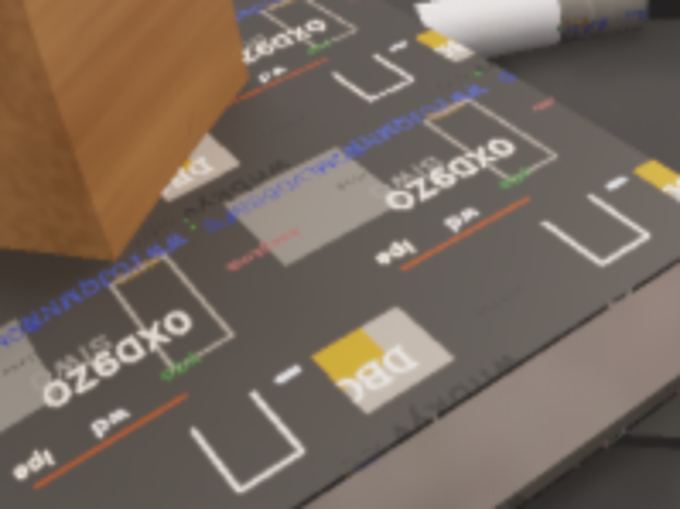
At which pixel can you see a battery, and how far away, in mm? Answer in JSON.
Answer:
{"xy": [541, 11], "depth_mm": 212}

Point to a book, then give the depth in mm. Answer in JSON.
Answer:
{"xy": [169, 404], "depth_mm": 120}

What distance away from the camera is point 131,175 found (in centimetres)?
14.3

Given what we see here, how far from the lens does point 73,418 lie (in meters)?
0.12

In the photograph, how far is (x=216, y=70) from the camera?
162mm

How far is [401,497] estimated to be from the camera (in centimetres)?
12.0

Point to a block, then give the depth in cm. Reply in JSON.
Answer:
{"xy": [25, 35], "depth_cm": 11.9}

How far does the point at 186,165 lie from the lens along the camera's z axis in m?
0.16

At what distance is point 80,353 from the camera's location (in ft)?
0.42
